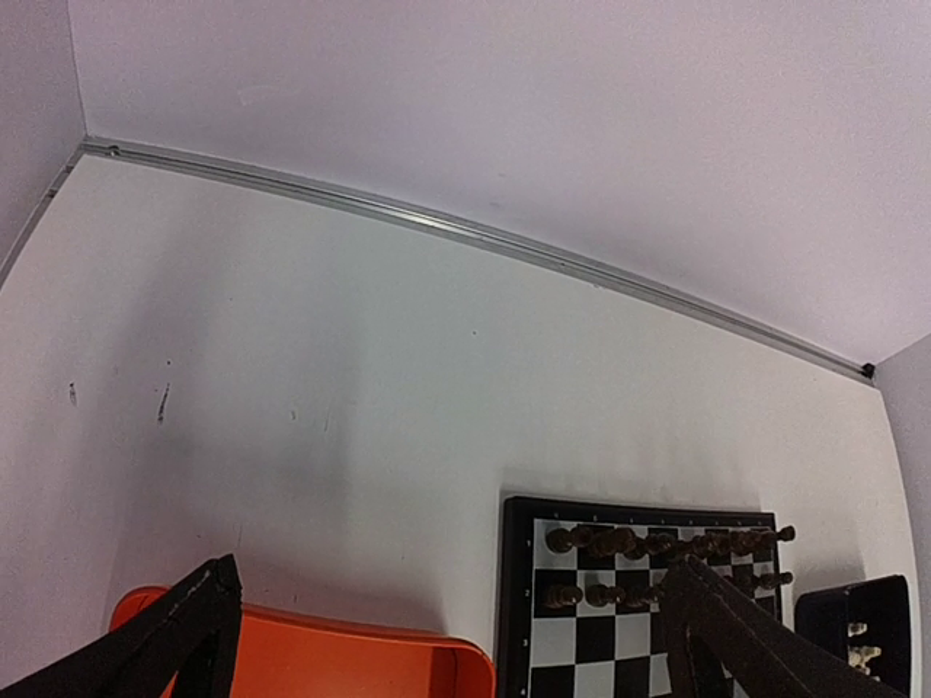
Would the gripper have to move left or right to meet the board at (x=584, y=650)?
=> right
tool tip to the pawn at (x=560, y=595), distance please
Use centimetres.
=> 20.7 cm
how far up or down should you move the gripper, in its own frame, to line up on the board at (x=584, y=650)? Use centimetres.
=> down: 20.3 cm
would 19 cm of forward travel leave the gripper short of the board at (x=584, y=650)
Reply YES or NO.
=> NO
